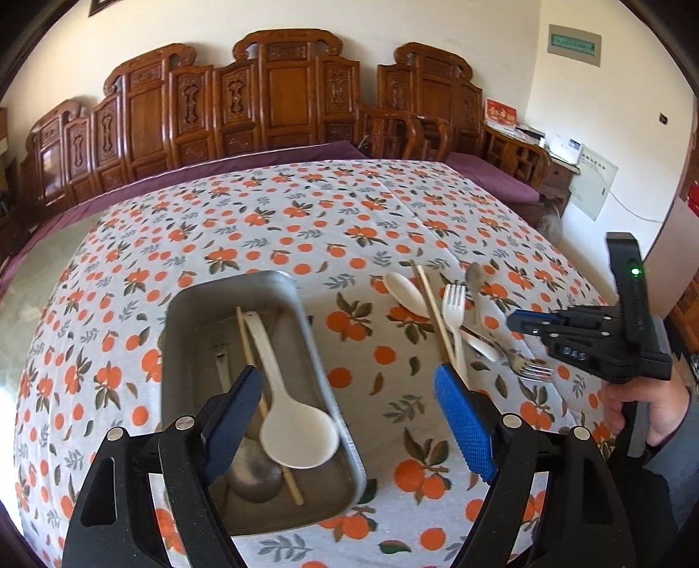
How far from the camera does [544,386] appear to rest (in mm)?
229

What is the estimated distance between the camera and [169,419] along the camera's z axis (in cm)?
14.5

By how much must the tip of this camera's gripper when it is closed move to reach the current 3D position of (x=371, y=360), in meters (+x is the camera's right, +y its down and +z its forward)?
(0.021, 0.025, 0.117)

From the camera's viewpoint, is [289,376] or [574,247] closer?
[289,376]

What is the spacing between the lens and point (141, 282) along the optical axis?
0.297 m

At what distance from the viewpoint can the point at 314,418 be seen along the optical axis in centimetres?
18.8

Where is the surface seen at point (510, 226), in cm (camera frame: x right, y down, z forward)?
(33.8, -14.8, 47.7)

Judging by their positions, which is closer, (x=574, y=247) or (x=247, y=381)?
(x=247, y=381)

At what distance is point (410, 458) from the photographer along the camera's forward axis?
183mm

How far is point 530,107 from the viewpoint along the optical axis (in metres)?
1.290

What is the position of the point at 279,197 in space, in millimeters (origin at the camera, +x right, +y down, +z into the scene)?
(-132, -188, 471)

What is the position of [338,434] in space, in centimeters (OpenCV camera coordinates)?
(-0.7, 9.6, 17.1)

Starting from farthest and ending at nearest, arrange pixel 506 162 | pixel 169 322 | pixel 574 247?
pixel 574 247 > pixel 506 162 > pixel 169 322

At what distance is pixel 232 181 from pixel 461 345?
0.564m

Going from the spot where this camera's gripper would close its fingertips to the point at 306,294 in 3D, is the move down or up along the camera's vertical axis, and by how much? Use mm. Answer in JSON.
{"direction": "up", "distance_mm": 38}

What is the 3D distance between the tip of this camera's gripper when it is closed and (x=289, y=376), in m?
0.116

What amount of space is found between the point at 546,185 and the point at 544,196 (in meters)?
0.084

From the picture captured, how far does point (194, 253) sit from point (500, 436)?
406 mm

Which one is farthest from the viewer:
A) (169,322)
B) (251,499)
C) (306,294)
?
(306,294)

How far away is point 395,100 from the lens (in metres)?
1.119

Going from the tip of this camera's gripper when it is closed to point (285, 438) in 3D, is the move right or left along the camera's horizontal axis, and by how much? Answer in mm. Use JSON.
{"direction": "left", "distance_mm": 47}

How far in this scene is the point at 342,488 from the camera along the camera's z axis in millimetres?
165

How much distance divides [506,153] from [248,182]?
54.84 inches

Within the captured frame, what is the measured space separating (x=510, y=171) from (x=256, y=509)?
1.645 m

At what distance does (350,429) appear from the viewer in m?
0.200

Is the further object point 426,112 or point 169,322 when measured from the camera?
point 426,112

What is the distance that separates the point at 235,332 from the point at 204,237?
0.208 meters
